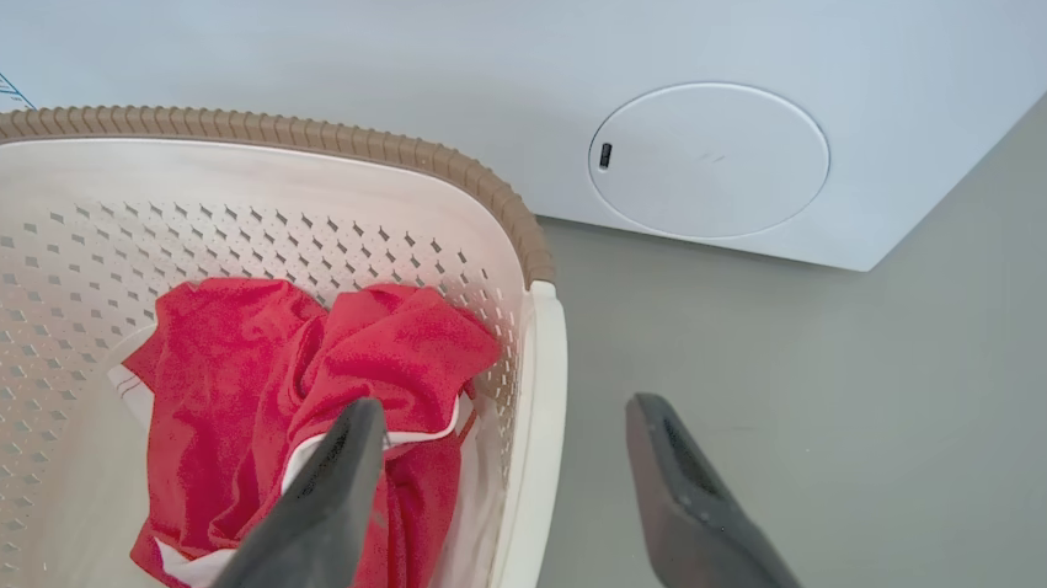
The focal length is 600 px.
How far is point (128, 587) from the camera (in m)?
0.292
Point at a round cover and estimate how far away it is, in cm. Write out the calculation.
Location: (706, 162)
Opposite edges: (589, 160), (829, 160)
Size in pixels = 829 - 589 = 240 px
Actual size ≈ 9.7 cm
Depth = focal length × actual size / size in pixels = 600 × 9.7 / 240 = 24.2 cm
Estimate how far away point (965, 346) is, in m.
0.347
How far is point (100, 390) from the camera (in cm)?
31.1
